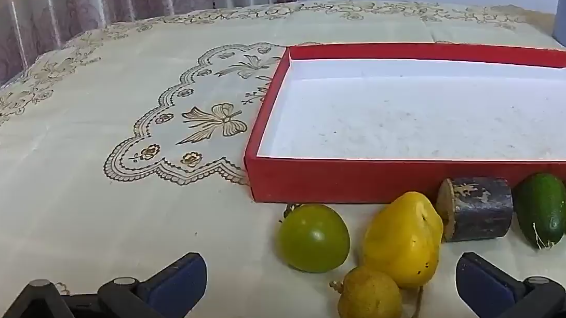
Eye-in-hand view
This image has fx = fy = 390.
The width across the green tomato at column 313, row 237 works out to 4 cm.
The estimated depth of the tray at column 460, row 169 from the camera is 21 cm.
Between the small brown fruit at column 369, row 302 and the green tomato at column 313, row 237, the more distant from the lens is the green tomato.
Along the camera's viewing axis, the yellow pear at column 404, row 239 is 17 cm out.
